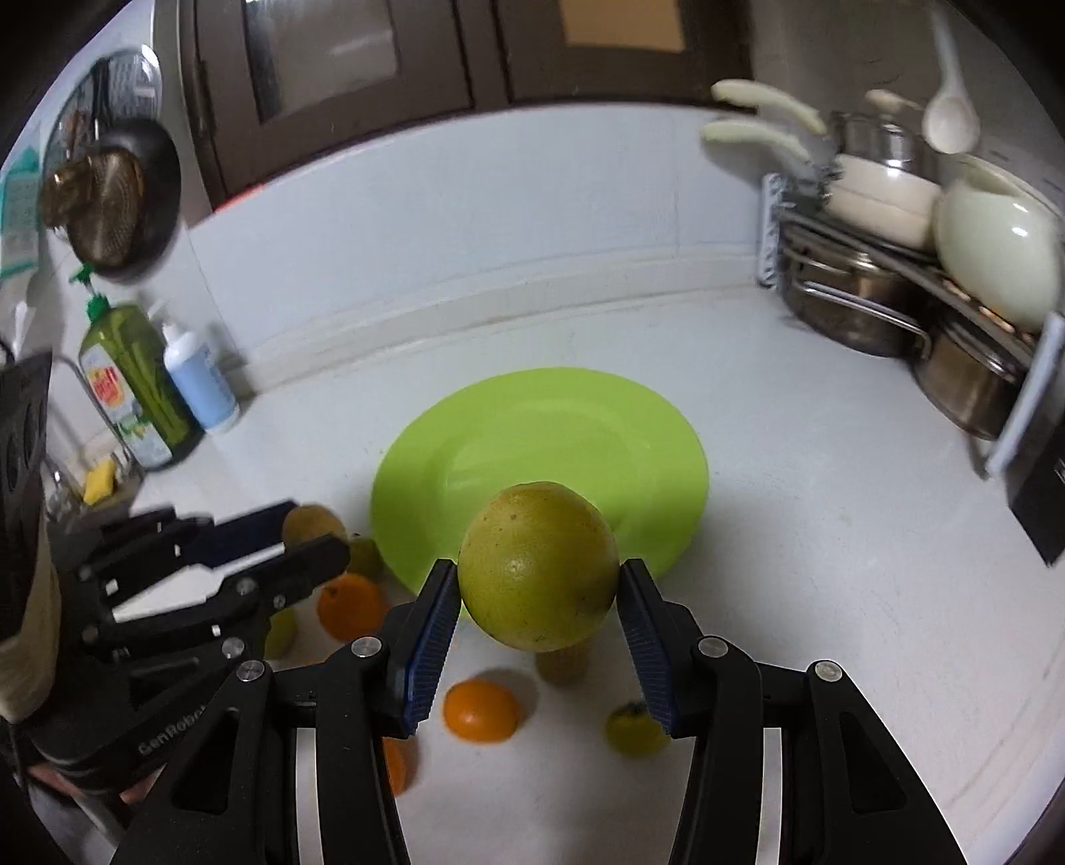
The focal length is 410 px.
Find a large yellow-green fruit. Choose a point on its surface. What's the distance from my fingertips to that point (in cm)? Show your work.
Where the fingertips would meet: pixel (542, 570), depth ≈ 12.9 cm
Large yellow-green fruit: pixel (538, 566), depth ≈ 10.0 cm
Ahead = object depth - fingertip depth = 10.0 - 12.9 = -2.9 cm
Right of the fingertips ≈ -0.1 cm
Down from the fingertips ≈ -0.9 cm
Total distance = √(ahead² + right² + down²) = √((-2.9)² + (-0.1)² + (-0.9)²) = 3.0 cm
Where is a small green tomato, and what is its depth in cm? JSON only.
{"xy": [633, 729], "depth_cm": 13.7}
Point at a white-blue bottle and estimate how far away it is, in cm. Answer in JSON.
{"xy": [200, 380], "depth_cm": 34.5}
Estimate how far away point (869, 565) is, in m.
0.19
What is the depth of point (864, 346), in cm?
33.7
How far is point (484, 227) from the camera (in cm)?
39.8
